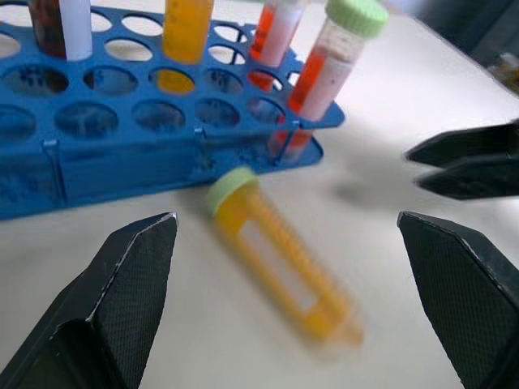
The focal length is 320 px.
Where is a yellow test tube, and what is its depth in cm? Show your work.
Pixel: (321, 309)
Endpoints: (219, 180), (347, 343)
Apparent span = √((347 − 219)² + (343 − 180)²) = 207 px
Real span ≈ 11.5 cm
Distance from the camera = focal length × real span / apparent span = 320 × 11.5 / 207 = 17.8 cm
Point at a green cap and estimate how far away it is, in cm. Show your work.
Pixel: (362, 16)
Endpoints: (331, 19), (387, 19)
Apparent span = 387 − 331 = 56 px
Real span ≈ 3.2 cm
Distance from the camera = focal length × real span / apparent span = 320 × 3.2 / 56 = 18.3 cm
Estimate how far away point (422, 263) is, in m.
0.088
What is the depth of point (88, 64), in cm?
18.0
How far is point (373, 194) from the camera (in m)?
0.258
